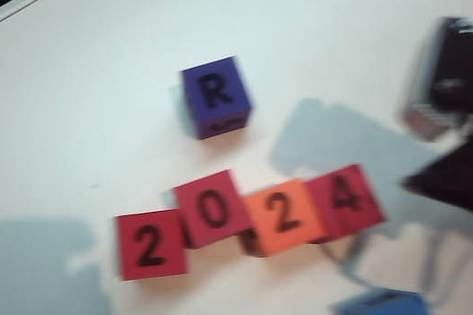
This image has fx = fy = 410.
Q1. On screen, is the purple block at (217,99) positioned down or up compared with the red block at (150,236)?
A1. up

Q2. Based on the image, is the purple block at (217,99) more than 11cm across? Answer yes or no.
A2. No

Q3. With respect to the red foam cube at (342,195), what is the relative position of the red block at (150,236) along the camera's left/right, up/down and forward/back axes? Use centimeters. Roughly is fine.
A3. left 15, then down 3, then back 1

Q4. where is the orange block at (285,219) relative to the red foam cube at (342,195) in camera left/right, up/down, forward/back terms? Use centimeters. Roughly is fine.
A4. left 5, then down 2, then back 1

